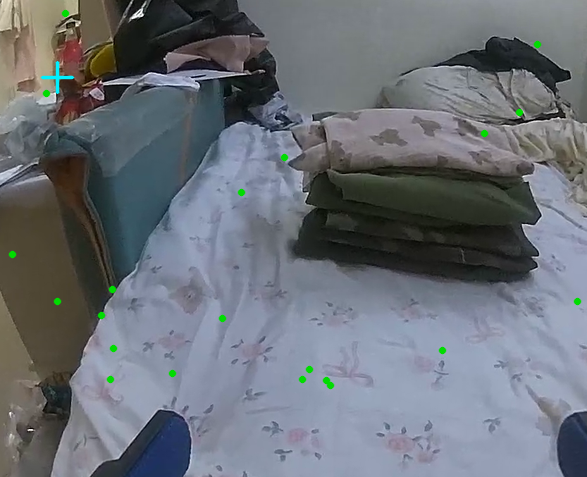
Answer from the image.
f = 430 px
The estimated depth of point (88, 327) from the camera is 30.6 inches.
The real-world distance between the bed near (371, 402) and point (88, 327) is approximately 24.9 inches.
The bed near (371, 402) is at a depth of 14.4 inches.
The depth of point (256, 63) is 50.3 inches.
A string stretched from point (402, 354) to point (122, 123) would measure 17.2 inches.
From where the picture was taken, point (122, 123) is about 20.2 inches away.
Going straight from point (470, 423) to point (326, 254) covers 11.7 inches.
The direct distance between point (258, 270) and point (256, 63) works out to 36.9 inches.
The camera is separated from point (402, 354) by 16.8 inches.
